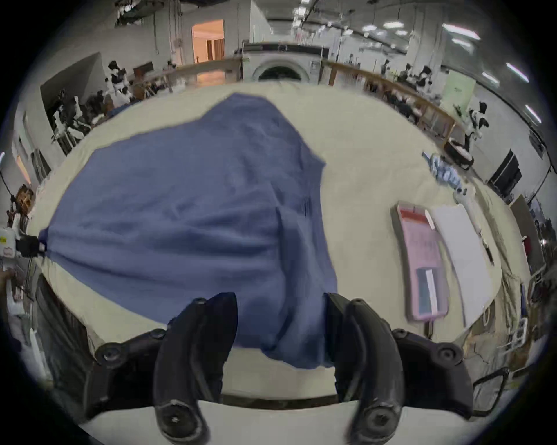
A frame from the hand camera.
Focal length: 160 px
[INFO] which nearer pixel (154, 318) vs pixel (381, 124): pixel (154, 318)
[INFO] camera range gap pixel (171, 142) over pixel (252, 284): 3.7in
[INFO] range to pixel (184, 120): 13.0in
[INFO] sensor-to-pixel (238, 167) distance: 8.8in
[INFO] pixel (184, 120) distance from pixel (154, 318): 17.2in
